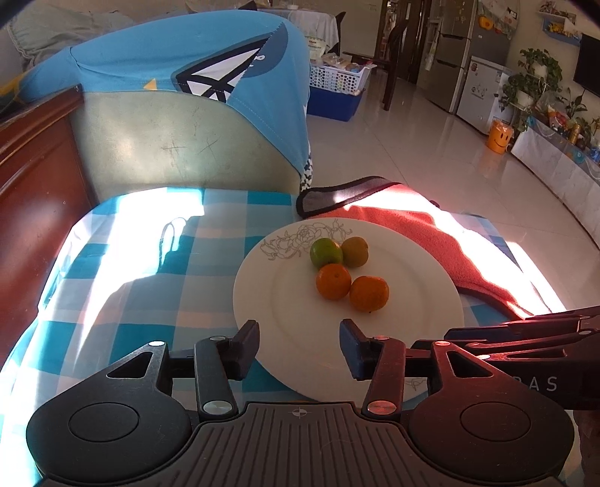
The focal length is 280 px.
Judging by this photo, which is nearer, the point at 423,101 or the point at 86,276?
the point at 86,276

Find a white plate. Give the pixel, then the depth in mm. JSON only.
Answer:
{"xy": [412, 284], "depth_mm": 256}

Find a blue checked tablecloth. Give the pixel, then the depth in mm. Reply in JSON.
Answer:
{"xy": [124, 299], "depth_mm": 223}

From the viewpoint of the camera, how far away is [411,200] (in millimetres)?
316

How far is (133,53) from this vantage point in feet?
0.69

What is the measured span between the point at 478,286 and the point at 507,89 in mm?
2558

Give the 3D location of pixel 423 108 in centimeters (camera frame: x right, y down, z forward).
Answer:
(121.9, -149.2, 229.8)

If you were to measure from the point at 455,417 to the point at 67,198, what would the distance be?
0.41 metres

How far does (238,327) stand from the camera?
0.654ft

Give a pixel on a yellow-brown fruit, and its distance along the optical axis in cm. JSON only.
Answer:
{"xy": [354, 250], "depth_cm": 25.7}

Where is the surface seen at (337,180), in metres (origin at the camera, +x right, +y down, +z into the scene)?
(0.142, -0.309, 1.063)

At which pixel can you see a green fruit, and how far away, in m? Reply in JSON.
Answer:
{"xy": [325, 252], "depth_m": 0.248}

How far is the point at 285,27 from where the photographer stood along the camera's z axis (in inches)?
8.98

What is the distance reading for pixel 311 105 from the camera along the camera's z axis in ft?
5.12

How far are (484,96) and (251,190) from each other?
8.890 ft

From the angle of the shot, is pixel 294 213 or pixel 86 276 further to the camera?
pixel 294 213

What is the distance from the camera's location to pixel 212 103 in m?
0.27

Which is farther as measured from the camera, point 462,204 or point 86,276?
point 462,204

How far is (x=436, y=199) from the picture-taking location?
1064 millimetres

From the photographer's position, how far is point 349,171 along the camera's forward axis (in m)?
1.12

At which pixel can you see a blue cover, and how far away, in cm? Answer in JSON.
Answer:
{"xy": [187, 75], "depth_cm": 24.3}

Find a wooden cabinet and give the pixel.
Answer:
(33,180)

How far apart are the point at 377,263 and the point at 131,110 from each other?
1.112 ft
